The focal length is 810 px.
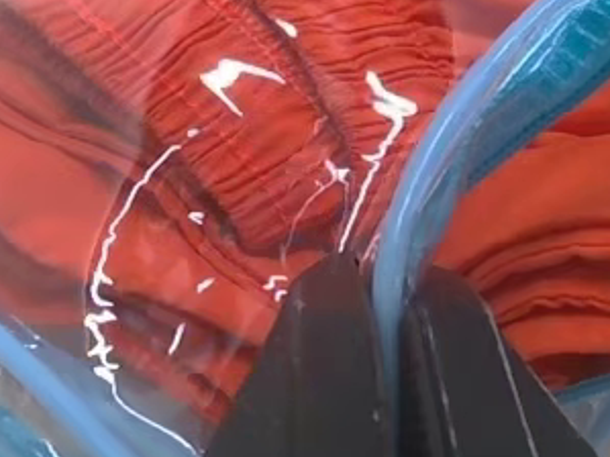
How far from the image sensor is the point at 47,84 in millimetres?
134

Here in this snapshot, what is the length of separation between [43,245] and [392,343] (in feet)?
0.21

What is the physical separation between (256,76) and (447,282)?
0.183 feet

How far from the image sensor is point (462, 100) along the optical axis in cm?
9.7

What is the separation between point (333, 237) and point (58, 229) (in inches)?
1.70

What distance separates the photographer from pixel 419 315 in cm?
7.5

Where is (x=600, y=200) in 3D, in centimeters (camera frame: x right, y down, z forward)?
(3.9, -0.4, 10.4)

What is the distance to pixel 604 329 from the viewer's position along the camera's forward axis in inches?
4.13

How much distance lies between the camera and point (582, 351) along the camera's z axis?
106 mm

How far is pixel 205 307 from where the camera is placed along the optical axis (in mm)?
116

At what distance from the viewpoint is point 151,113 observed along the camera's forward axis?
12.3 centimetres

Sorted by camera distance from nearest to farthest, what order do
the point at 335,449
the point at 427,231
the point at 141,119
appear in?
the point at 335,449 → the point at 427,231 → the point at 141,119

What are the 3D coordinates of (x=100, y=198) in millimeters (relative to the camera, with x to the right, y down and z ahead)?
(-31, -5, 124)

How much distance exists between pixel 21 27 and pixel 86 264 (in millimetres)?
49

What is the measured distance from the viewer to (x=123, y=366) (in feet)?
0.38

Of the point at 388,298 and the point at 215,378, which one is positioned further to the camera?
the point at 215,378

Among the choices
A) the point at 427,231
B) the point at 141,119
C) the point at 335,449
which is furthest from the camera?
the point at 141,119

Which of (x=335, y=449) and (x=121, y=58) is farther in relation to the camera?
(x=121, y=58)

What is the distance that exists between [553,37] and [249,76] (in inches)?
1.90

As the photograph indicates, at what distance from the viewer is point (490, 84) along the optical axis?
0.09 metres

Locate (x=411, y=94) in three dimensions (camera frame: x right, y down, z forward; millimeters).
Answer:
(16, -20, 118)

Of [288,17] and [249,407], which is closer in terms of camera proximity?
[249,407]
